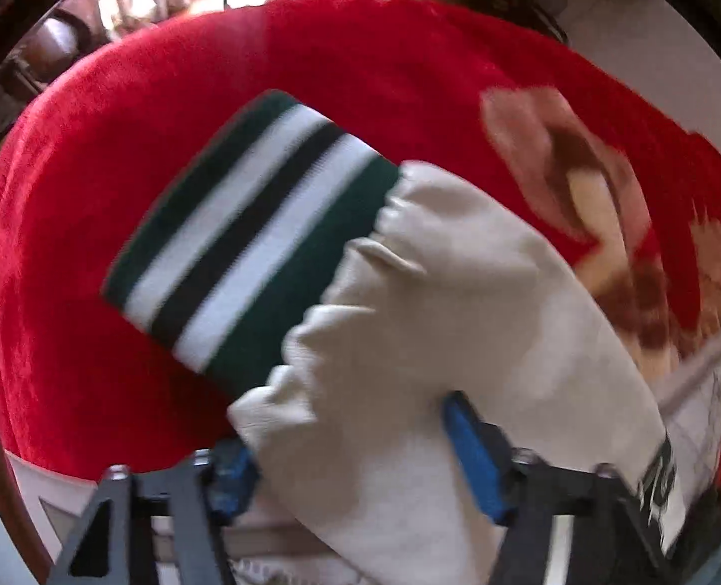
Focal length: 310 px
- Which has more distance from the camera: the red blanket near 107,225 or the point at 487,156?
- the point at 487,156
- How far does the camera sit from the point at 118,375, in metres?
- Roughly 0.098 metres.
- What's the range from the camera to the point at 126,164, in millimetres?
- Close to 109 millimetres.
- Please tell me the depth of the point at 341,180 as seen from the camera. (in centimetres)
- It's about 10.1 centimetres away.
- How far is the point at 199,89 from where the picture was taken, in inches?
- Somewhere near 4.7 inches.
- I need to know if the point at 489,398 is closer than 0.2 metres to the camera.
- Yes.
